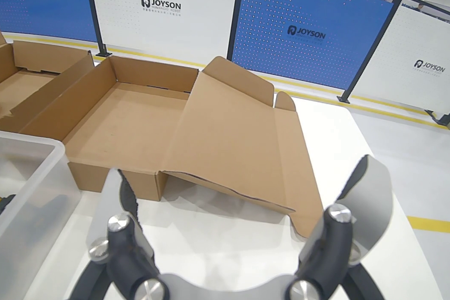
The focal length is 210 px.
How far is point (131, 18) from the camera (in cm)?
207.4
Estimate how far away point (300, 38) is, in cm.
207.5
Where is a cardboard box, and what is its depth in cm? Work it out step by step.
Location: (133, 115)
Opposite edges: (52, 102), (308, 156)
Apparent size = sqrt((308 - 52)^2 + (156 - 102)^2) = 262 px
True size ≈ 48.2 cm
Distance from the camera = focal length * true size / apparent size = 210 * 48.2 / 262 = 38.6 cm
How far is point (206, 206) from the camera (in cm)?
31.5
